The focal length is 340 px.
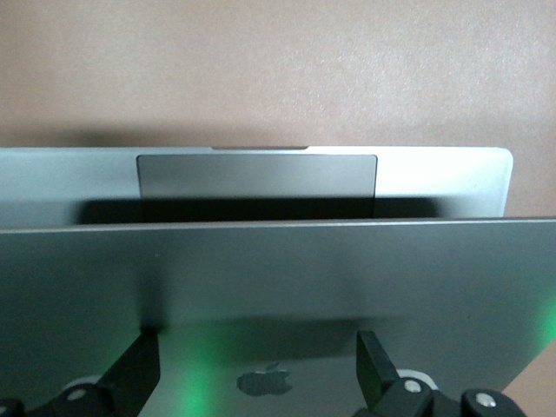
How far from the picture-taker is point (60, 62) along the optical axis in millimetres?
177

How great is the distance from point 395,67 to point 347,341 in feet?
0.496

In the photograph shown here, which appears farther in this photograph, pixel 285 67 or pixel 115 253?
pixel 285 67

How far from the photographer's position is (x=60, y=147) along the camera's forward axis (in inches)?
7.24

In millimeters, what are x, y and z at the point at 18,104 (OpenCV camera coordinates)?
(-142, -58, 181)

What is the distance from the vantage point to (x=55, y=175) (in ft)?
0.606

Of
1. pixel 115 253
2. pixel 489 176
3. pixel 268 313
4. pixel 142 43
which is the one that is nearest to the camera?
pixel 115 253

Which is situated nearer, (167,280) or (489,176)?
(167,280)

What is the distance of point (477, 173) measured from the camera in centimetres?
20.5

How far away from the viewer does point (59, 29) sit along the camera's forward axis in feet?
0.569

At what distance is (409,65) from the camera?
7.52 inches

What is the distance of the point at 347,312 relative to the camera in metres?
0.147

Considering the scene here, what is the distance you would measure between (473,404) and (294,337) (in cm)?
7.6

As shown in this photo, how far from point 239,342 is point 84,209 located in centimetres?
11.8

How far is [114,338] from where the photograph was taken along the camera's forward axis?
14.3cm

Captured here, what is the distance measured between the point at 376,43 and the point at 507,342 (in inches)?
6.80

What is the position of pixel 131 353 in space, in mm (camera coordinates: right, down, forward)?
(-58, 55, 131)
